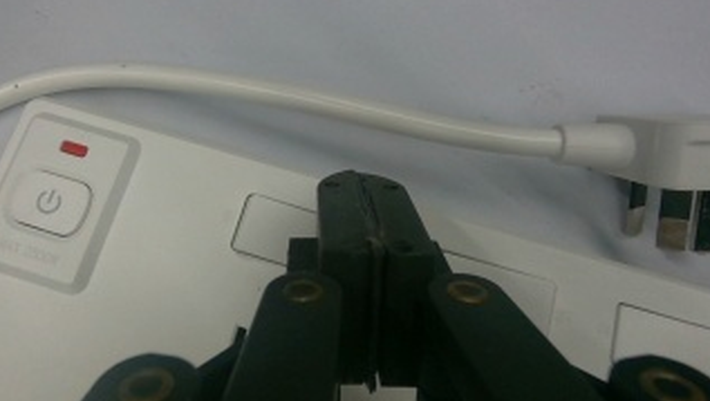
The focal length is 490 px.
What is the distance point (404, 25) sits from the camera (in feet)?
0.507

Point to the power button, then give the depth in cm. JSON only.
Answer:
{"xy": [48, 204], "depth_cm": 10.7}

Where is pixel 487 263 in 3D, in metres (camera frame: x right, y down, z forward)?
(0.030, 0.014, 0.115)

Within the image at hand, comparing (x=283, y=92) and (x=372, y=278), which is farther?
(x=283, y=92)

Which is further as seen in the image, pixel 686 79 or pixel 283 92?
pixel 686 79

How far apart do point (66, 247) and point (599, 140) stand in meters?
0.130

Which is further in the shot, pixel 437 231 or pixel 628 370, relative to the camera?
pixel 437 231

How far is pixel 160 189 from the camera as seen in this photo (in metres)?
0.112

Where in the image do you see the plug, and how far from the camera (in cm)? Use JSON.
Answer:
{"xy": [690, 157], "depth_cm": 11.6}

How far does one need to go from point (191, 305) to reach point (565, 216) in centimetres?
10.6

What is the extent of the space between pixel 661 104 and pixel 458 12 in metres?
0.068

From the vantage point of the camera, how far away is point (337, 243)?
0.247 feet

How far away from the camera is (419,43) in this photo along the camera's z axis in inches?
6.05

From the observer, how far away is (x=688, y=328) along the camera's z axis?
115 millimetres

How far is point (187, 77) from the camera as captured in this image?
0.131 meters

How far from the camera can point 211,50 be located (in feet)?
0.484

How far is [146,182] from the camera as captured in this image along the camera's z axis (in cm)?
11.2

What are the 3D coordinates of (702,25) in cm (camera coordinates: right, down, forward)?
(11.0, -5.6, 16.2)

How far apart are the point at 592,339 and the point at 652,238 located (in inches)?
1.96
